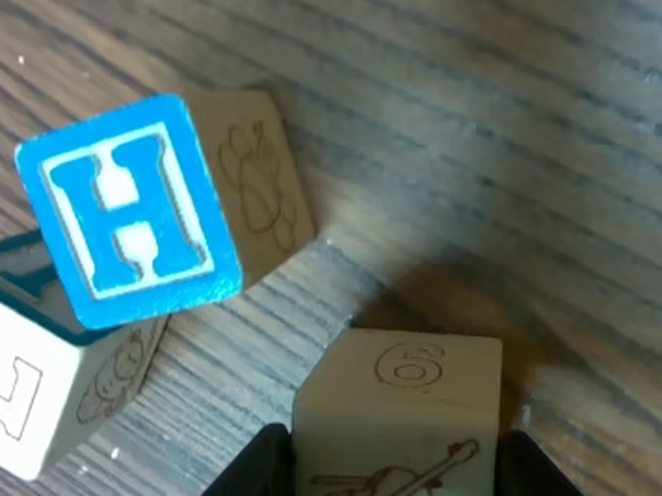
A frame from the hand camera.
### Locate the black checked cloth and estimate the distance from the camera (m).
I can't spot any black checked cloth.

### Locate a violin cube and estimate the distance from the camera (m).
(400,448), 0.087 m

